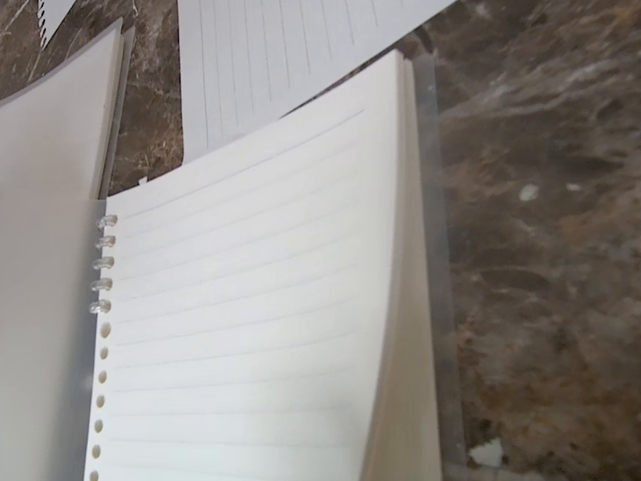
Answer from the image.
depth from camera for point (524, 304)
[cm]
12.3 centimetres
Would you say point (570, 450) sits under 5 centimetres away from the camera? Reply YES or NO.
NO
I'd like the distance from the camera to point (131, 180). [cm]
23.8 centimetres
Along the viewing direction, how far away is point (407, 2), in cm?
16.8 centimetres
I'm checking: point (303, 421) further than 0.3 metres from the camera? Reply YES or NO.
NO
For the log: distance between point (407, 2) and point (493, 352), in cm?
10.3 centimetres
